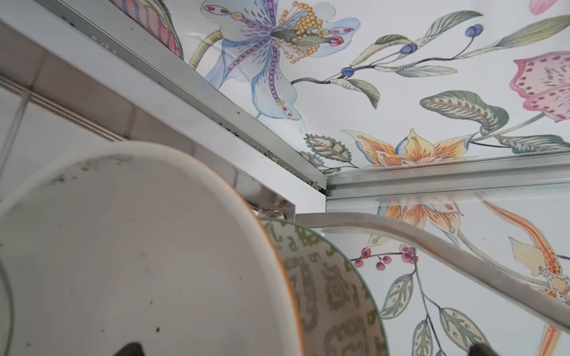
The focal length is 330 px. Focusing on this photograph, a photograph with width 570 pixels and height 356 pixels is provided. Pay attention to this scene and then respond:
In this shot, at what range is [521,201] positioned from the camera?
0.407m

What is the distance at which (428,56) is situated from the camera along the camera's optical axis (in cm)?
26.6

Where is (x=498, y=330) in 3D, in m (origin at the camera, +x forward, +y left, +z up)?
(0.384, -0.264, -0.174)

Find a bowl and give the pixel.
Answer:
(101, 278)

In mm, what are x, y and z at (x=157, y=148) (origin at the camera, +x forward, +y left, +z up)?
(95, 36, 8)

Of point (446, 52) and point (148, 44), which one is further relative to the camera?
point (446, 52)

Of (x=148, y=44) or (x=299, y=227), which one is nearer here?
(x=299, y=227)

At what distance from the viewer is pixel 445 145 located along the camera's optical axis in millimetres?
398

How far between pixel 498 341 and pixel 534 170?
0.203m

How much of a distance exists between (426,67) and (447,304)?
298mm

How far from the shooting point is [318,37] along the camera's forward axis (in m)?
0.262

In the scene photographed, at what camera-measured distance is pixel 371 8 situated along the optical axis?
23.0cm

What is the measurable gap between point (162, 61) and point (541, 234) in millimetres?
460

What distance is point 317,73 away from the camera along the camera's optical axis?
30.5 centimetres

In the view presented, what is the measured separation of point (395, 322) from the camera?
0.443 meters

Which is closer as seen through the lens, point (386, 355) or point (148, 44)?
point (386, 355)

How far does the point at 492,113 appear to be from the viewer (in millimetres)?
328

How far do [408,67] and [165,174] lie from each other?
0.822 feet
